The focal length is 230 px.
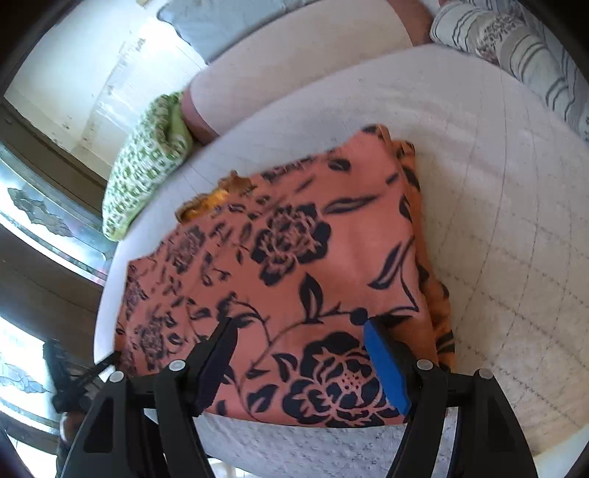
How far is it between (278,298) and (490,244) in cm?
17.0

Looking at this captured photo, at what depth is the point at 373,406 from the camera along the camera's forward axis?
0.098 metres

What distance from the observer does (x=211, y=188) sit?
370 millimetres

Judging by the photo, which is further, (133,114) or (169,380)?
(133,114)

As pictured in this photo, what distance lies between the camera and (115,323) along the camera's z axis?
0.398 m

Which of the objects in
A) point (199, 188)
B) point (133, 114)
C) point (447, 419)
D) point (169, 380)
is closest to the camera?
point (169, 380)

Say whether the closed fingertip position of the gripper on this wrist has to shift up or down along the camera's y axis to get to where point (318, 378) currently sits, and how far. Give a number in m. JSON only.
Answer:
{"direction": "down", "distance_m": 0.033}

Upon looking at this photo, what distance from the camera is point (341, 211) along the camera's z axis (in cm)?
15.7

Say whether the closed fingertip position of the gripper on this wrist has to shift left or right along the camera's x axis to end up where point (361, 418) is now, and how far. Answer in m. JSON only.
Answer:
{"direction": "right", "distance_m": 0.036}

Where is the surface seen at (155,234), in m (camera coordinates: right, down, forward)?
(-0.317, -0.052, 0.439)

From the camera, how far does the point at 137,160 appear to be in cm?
49.7

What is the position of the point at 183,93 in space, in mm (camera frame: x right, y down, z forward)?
(-372, -543, 534)

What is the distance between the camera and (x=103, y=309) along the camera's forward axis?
0.530 m

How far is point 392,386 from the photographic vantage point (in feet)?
0.241

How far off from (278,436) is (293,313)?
0.124 metres

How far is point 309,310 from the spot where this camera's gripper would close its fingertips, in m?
0.015

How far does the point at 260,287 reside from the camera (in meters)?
0.172

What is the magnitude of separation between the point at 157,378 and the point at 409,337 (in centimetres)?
11.7

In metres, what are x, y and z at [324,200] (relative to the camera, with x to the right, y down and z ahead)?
(0.021, -0.044, 0.172)

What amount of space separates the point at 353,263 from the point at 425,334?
0.202 ft

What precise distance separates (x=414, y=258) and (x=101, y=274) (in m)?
1.388

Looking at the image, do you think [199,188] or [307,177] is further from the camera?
[199,188]

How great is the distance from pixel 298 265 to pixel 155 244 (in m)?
0.384

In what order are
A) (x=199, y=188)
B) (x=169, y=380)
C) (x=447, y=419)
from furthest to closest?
(x=199, y=188), (x=447, y=419), (x=169, y=380)

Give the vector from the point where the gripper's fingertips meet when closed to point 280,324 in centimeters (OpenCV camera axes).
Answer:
(-1.2, 0.8, 1.9)

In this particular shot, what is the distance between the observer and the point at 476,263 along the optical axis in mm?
132

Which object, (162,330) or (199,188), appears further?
(199,188)
